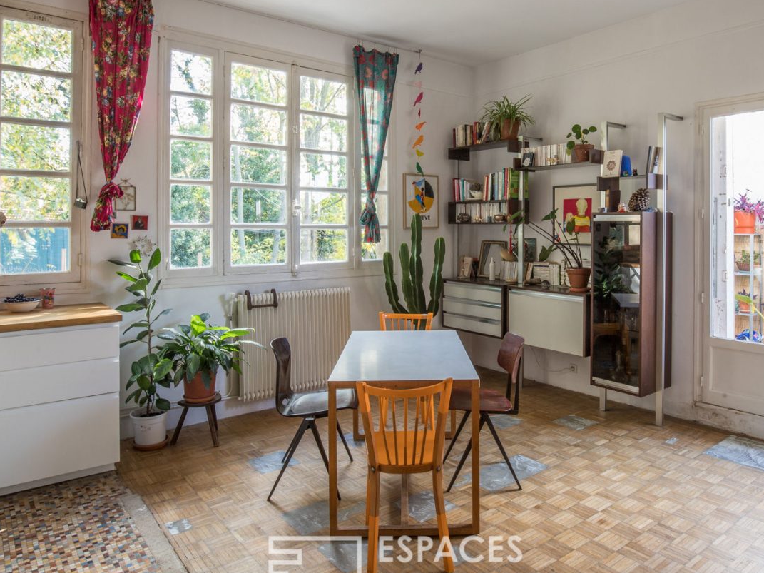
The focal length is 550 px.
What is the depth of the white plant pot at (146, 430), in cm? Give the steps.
Edges: (140, 410), (140, 450)
Real size ≈ 27.3 cm
Size in the image = 450 − 410 = 40 px
Distance from the camera = focal length × real size ÷ size in the image = 550 × 27.3 ÷ 40 = 375.4 cm
